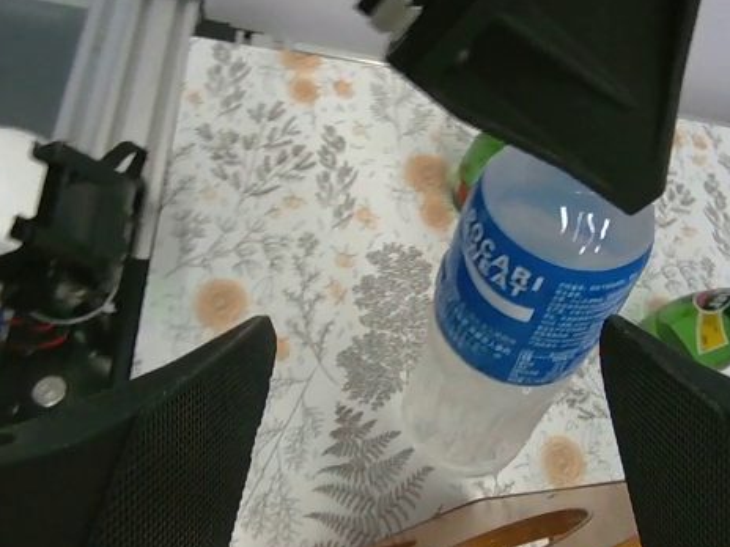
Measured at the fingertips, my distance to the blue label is 51 mm.
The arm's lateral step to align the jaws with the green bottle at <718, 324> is 208 mm to the right.
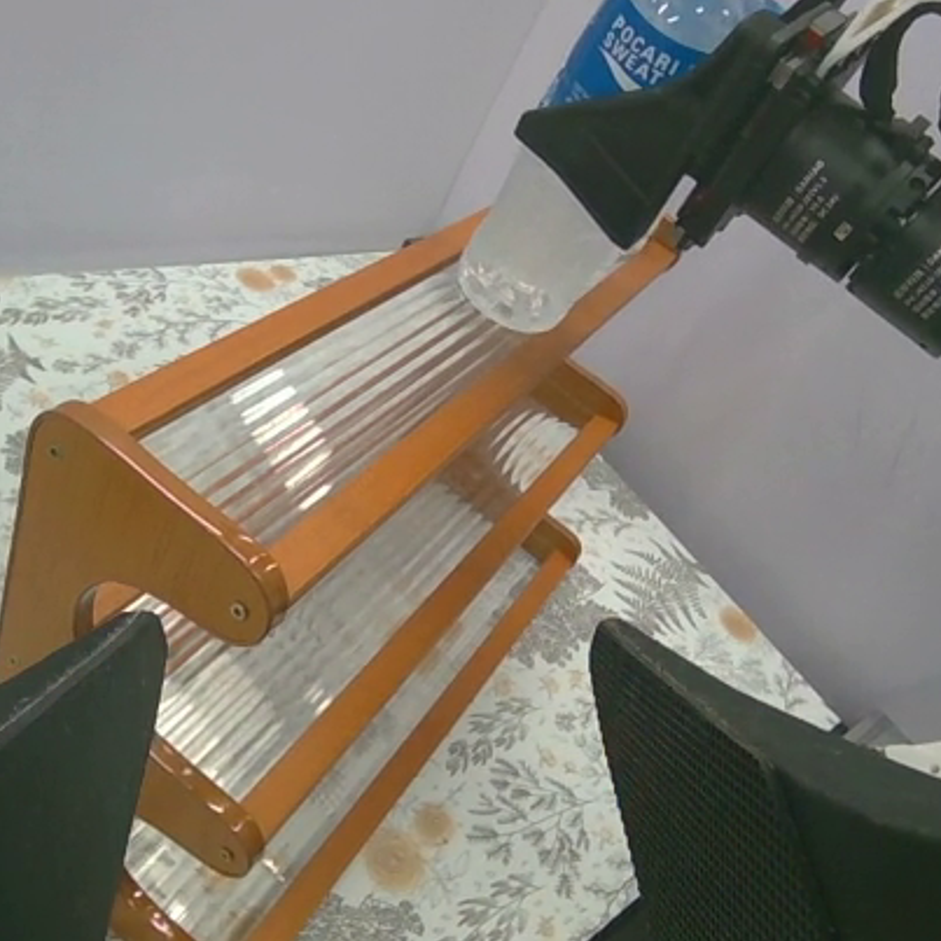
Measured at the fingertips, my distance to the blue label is 343 mm.
